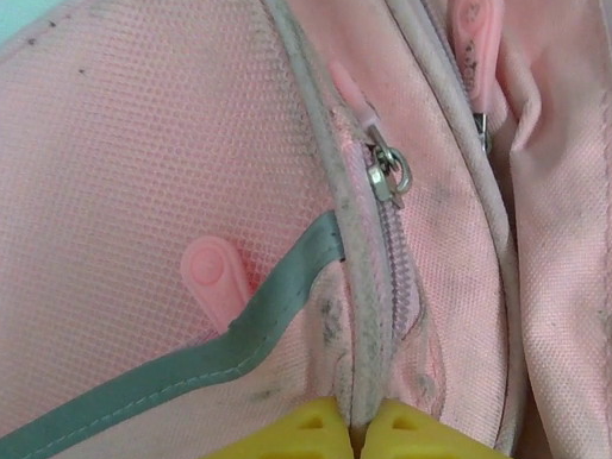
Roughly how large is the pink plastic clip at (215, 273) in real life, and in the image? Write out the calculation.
Physical size ≈ 2.0 cm
Opposite edges: (194, 243), (241, 311)
Size in pixels = √((241 − 194)² + (311 − 243)²) = 83 px
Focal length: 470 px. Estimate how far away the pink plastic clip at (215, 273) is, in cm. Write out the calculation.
Depth = focal length × physical size ÷ size in pixels = 470 × 2.0 ÷ 83 = 11.3 cm
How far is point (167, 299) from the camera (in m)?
0.115
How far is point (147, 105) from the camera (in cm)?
11.4
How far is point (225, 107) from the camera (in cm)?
10.9
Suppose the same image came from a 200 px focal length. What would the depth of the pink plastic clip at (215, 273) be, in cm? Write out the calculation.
Depth = focal length × physical size ÷ size in pixels = 200 × 2.0 ÷ 83 = 4.8 cm
